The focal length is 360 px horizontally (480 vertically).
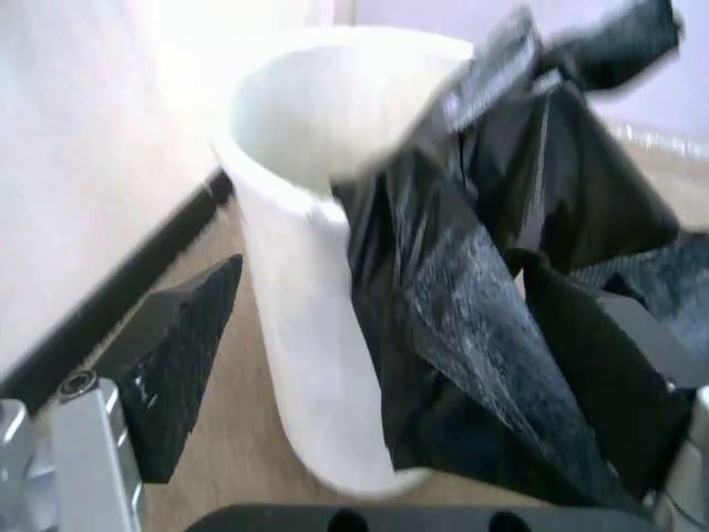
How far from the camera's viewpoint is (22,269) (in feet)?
1.168

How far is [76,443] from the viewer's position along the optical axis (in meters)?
0.062

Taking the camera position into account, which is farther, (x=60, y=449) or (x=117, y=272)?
(x=117, y=272)

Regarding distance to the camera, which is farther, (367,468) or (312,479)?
(312,479)

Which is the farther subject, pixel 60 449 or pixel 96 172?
pixel 96 172

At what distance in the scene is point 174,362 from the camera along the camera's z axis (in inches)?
3.37

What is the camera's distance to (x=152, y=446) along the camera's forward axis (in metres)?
0.078

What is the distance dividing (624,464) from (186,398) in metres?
0.108

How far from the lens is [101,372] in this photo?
73mm

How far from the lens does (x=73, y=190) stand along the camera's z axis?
0.388 meters

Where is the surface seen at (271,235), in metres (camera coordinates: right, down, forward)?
(-0.047, -0.016, 0.209)

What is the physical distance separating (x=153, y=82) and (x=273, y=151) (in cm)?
24.1

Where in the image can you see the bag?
(500,321)

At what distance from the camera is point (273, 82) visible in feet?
1.042

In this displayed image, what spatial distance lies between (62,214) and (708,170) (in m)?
1.083

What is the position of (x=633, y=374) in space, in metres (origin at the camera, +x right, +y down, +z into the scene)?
(0.065, 0.018, 0.082)

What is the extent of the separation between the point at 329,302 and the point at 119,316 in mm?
392

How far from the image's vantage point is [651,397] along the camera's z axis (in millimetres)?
78
